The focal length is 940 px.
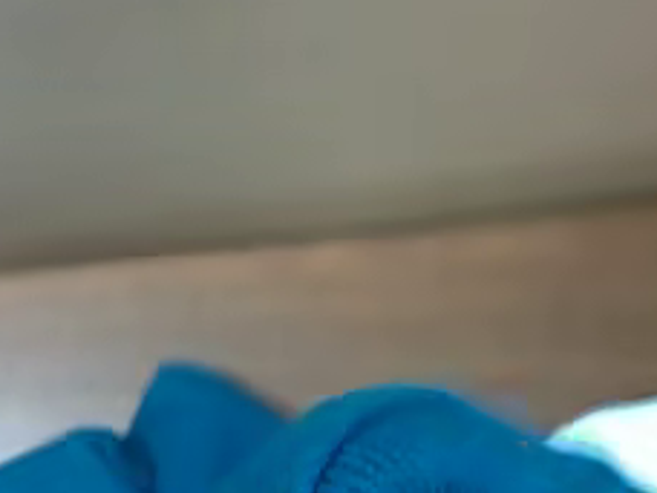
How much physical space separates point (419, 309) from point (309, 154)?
0.12m

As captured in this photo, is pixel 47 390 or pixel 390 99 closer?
pixel 390 99

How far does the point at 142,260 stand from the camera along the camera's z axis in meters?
0.65

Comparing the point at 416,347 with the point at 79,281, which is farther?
the point at 79,281

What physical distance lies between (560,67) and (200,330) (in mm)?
291

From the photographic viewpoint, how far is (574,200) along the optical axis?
0.58 metres

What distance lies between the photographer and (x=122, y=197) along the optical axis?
0.58m

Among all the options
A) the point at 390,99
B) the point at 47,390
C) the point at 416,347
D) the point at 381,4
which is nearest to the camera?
the point at 381,4

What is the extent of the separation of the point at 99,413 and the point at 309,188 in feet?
0.66

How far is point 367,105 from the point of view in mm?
486

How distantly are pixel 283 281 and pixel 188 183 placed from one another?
0.324 feet

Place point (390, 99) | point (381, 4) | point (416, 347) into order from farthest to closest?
point (416, 347) → point (390, 99) → point (381, 4)

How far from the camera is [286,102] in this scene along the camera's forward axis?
1.587 ft

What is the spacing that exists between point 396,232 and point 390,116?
0.425ft

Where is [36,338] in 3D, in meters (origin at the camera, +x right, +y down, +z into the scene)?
(-0.202, 0.063, 0.648)

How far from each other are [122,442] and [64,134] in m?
0.20

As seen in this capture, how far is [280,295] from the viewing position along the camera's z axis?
612mm

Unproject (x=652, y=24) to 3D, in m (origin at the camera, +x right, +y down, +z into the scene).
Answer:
(0.149, -0.102, 0.426)

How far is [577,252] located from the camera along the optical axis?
0.57 metres

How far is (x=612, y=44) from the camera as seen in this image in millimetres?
439

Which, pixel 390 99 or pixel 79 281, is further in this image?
pixel 79 281

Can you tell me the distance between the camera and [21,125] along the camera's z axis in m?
0.51

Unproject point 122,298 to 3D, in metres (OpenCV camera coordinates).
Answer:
(-0.141, 0.035, 0.644)
